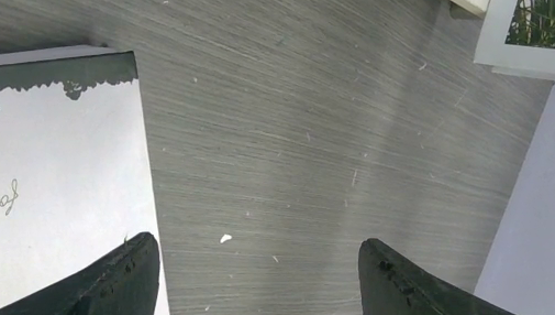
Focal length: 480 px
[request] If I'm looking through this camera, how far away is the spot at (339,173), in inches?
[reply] approximately 18.0 inches
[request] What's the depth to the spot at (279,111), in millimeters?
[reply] approximately 389 millimeters
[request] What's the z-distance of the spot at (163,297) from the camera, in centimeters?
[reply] approximately 30.9 centimeters
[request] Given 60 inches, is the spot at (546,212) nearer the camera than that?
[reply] yes
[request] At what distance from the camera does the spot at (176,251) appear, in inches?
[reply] approximately 14.1 inches
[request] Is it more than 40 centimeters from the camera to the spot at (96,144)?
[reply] no
